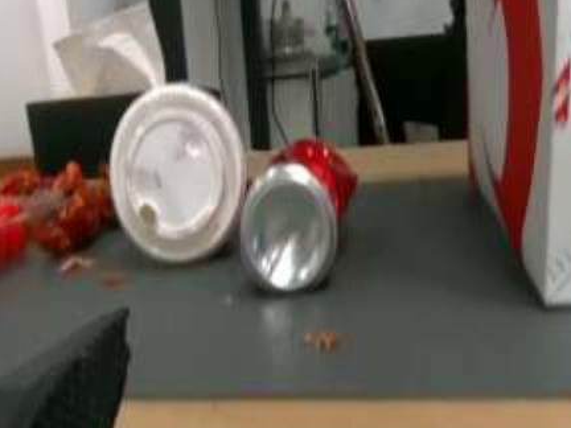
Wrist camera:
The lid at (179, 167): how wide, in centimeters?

Around 8.9 centimeters, I'd say.

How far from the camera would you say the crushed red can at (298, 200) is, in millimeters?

About 358 millimeters from the camera.

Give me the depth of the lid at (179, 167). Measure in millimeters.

Somewhere near 424 millimeters.

